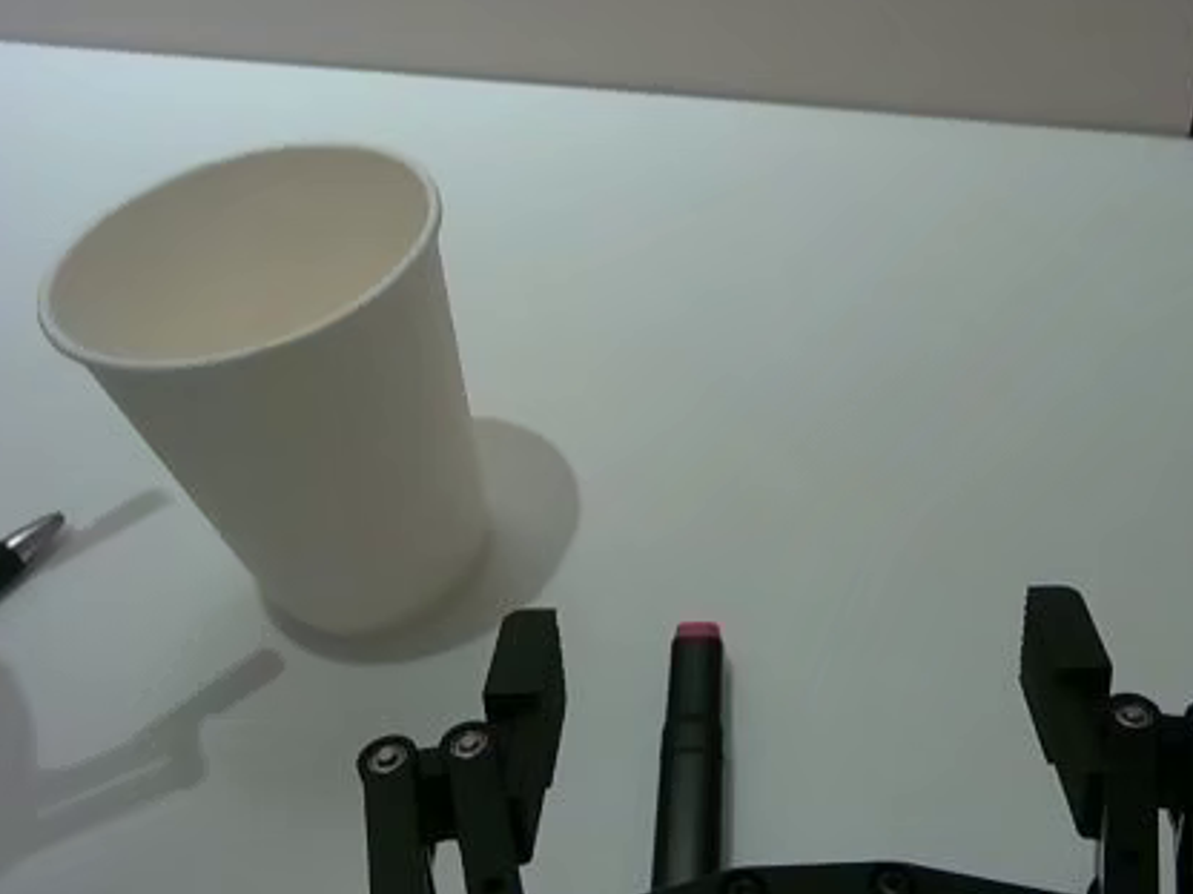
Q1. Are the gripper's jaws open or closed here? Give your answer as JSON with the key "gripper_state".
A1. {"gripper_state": "open"}

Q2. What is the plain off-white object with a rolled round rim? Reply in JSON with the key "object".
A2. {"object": "paper cup"}

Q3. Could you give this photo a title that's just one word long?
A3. Reaching

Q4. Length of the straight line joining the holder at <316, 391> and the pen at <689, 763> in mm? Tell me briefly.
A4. About 120mm, straight-line.

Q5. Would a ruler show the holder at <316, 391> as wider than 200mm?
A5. no

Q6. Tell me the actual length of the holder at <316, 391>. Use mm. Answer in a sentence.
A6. It's 131mm long.

